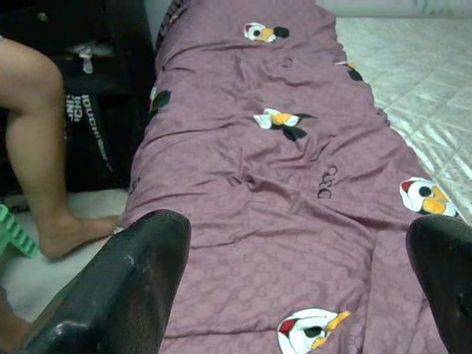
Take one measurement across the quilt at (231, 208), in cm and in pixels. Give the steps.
True span: about 44.1 cm
Edge pixels: (126, 208), (405, 208)
Span in pixels = 405 - 126 = 279 px
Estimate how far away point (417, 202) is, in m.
0.549
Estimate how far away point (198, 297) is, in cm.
42.1
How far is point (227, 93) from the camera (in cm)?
78.4
